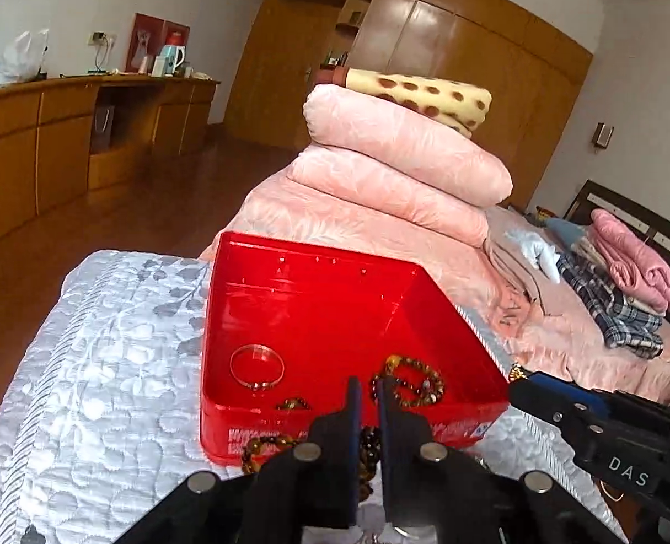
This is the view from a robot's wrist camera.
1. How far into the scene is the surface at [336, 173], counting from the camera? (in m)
0.942
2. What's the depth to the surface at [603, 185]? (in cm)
207.2
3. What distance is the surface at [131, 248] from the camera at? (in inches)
48.5
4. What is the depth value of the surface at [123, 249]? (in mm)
1197
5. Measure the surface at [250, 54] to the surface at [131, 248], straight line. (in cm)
329.2
